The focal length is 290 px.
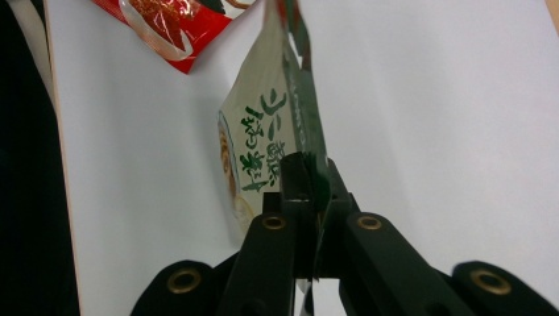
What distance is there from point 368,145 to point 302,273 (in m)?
0.194

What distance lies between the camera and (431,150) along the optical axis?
264mm

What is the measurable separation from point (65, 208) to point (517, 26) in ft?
1.556

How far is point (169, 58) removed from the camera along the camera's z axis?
23.3cm

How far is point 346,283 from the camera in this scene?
0.075 metres

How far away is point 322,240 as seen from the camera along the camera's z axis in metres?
0.079

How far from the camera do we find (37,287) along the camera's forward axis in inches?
9.09

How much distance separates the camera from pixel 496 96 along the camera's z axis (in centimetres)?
28.6

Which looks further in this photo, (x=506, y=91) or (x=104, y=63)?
(x=506, y=91)

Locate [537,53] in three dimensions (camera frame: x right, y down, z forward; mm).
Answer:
(275, -111, 304)

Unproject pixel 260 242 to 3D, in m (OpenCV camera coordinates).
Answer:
(-0.004, 0.019, 0.064)

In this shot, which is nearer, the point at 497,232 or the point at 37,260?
the point at 37,260

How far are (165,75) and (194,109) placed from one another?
0.038 metres

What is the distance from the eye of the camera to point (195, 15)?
0.235 metres

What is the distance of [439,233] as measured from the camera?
25.1 centimetres

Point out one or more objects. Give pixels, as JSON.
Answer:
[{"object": "packet", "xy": [277, 132]}]

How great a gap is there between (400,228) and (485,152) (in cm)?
11.8

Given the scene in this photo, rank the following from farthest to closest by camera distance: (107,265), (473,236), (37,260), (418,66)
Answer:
(418,66) > (473,236) > (37,260) > (107,265)
